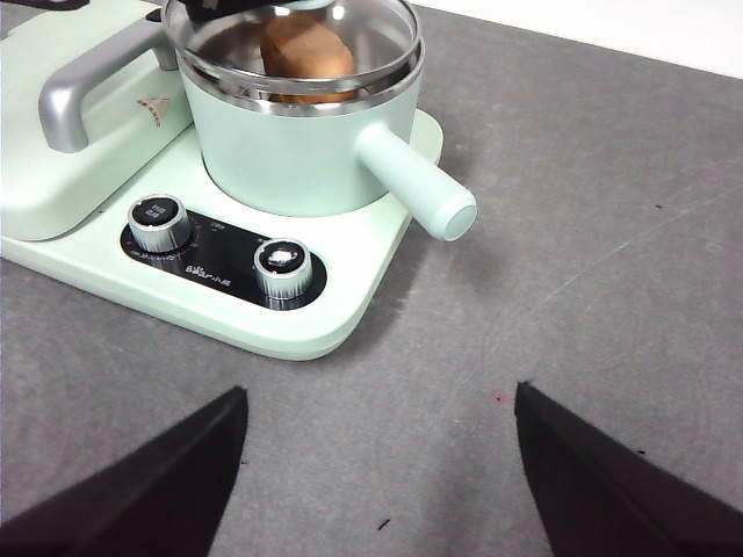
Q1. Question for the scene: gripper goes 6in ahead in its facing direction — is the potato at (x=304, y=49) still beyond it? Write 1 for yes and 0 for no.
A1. 1

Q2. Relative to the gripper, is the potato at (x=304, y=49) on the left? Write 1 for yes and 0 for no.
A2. 1

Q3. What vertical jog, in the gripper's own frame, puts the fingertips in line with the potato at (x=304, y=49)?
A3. up: 3.4in

